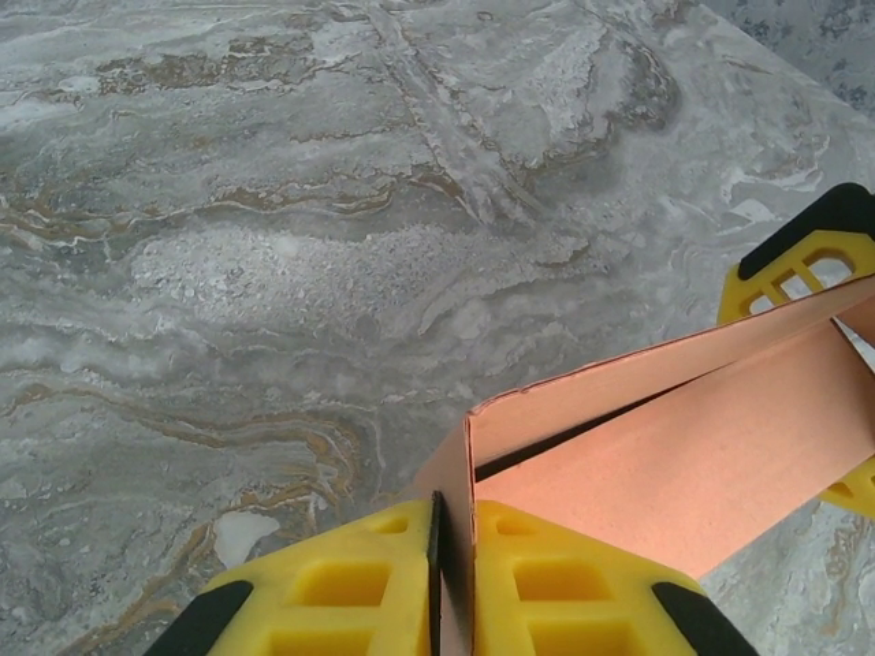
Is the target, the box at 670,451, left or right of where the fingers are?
Right, as far as I can tell.
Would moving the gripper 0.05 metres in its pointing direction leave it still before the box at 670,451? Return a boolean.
False
